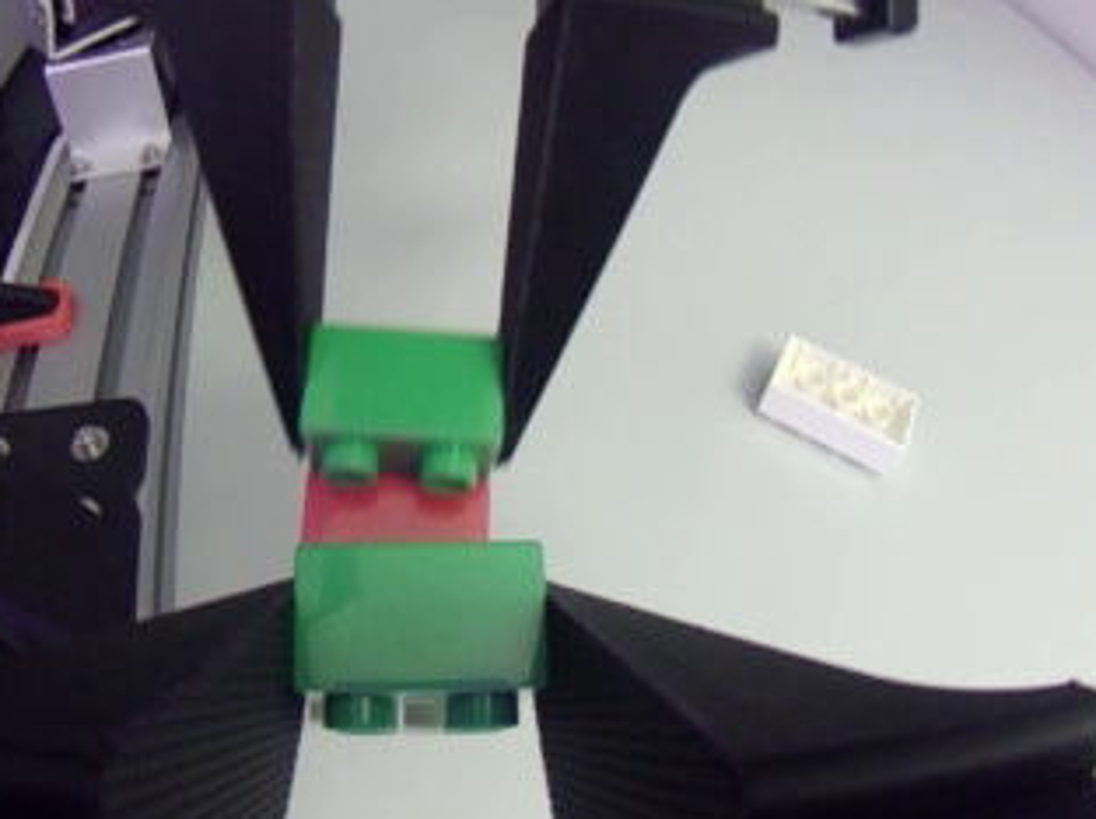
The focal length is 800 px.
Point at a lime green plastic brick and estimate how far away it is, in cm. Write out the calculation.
Location: (418, 610)
Opposite edges: (420, 544), (420, 691)
Size in the image = 691 - 544 = 147 px
Actual size ≈ 1.9 cm
Distance = focal length * actual size / size in the image = 800 * 1.9 / 147 = 10.3 cm
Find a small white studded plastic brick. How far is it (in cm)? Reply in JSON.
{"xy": [831, 400], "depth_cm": 29.5}
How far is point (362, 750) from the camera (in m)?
0.23
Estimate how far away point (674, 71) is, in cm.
10.0
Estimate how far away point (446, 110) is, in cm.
46.9
